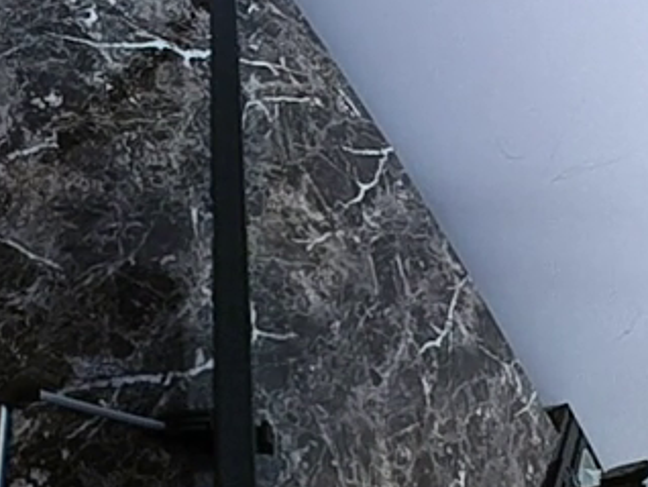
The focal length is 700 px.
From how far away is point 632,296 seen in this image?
0.80 metres

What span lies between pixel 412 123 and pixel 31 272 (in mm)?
610

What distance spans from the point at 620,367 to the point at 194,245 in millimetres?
608

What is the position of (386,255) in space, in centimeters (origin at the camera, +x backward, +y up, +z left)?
(-67.8, -1.2, -6.0)

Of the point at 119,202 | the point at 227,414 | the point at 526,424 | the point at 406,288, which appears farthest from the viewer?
the point at 526,424

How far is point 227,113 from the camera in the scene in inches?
5.01

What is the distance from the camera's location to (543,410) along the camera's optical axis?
0.81 metres

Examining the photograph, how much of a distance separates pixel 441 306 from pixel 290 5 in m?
0.39

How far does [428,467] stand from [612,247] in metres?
0.39

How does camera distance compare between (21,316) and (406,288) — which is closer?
(21,316)

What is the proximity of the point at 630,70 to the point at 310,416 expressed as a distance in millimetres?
544

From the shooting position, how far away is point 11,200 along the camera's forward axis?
1.206 feet

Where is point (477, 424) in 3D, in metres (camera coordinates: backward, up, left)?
(-0.665, -0.178, -0.154)

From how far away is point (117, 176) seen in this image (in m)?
0.44

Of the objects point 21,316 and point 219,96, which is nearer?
point 219,96

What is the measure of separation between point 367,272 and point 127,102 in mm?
266

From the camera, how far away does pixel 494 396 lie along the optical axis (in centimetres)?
72.4

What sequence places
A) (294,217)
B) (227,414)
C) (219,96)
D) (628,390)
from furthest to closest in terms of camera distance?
(628,390)
(294,217)
(219,96)
(227,414)

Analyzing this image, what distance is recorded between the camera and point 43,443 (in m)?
0.32

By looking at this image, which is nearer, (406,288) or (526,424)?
(406,288)

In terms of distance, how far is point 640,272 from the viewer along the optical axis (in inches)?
31.12

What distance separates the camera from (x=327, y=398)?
0.51m

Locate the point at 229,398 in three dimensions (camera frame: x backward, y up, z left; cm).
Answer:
(-9.9, -2.3, 1.3)
